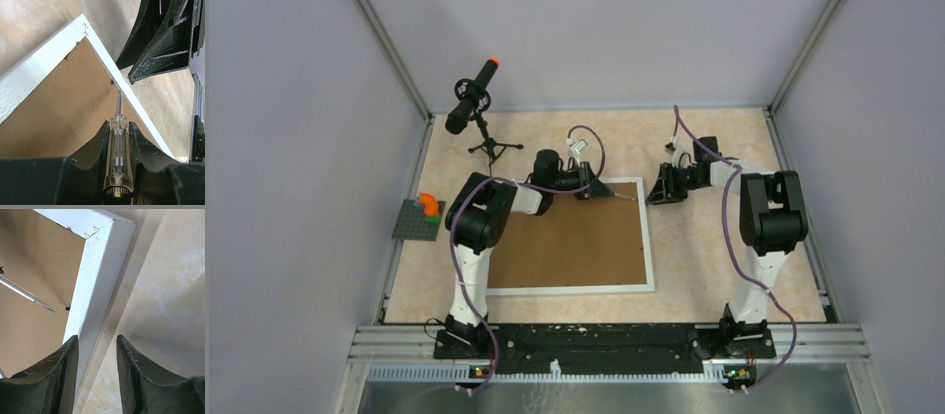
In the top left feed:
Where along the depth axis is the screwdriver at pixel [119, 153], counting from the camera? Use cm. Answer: 10.4 centimeters
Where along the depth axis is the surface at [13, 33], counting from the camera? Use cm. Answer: 15.8 centimeters
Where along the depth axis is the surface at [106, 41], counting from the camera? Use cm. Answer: 26.2 centimeters
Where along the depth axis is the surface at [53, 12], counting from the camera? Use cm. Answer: 19.5 centimeters
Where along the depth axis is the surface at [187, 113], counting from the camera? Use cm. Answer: 51.9 centimeters
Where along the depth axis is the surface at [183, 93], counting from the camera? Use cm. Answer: 51.3 centimeters
